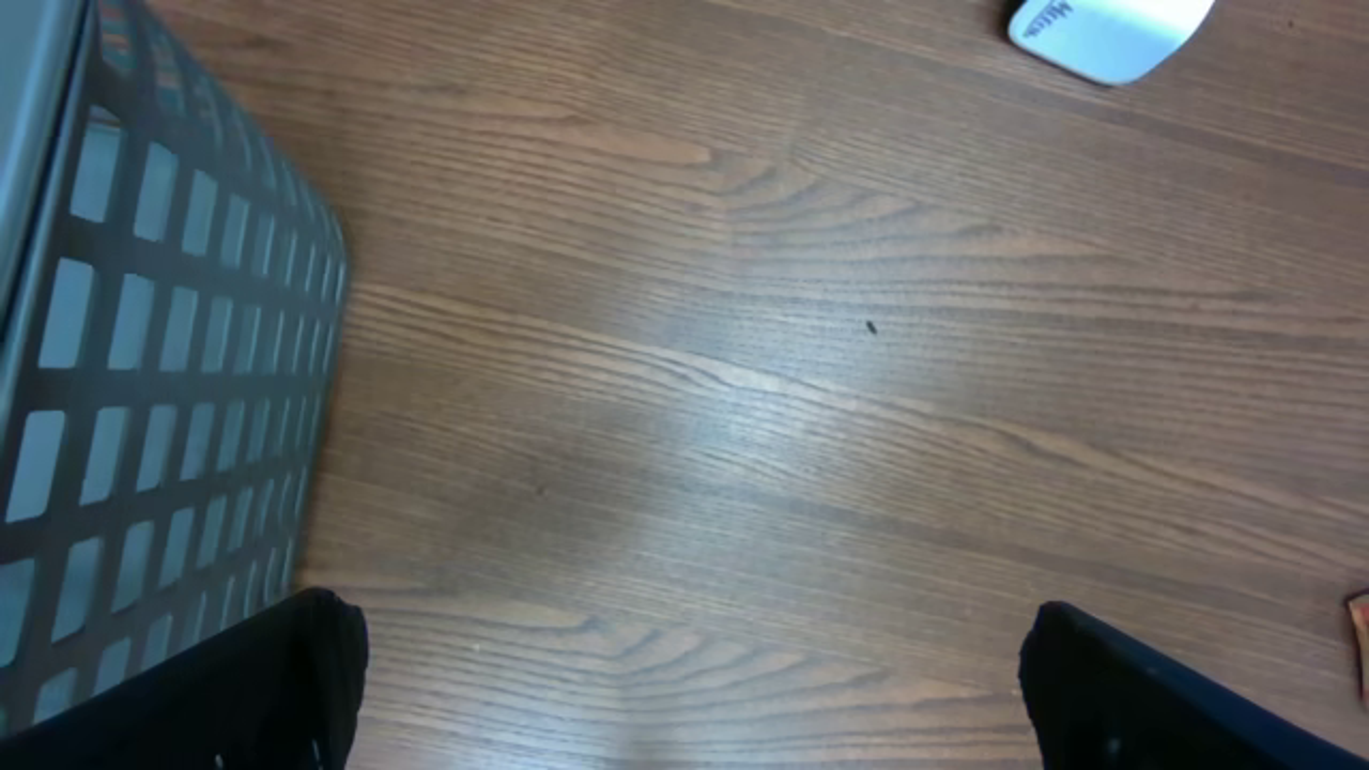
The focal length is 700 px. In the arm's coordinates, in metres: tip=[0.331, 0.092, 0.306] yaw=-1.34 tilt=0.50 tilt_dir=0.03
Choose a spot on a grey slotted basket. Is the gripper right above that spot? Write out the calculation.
Grey slotted basket: pixel (174, 279)
Where the gripper would land: (630, 462)
Gap right in the picture ≈ -0.142 m
Gap up in the picture ≈ 0.068 m
Picture right, in the arm's axes = (cos(yaw), sin(yaw)) = (cos(-1.34), sin(-1.34)) = (0.229, -0.973)
Picture up, in the arm's axes = (-sin(yaw), cos(yaw)) = (0.973, 0.229)
Move = gap right × picture right + gap up × picture up = -0.142 × (0.229, -0.973) + 0.068 × (0.973, 0.229) = (0.034, 0.154) m
Goal = tip + move = (0.331, 0.092) + (0.034, 0.154) = (0.365, 0.246) m
Distance to move = √(0.034² + 0.154²) = 0.158 m
Lined up (within 0.02 m)? 0.158 ≥ 0.02, so no
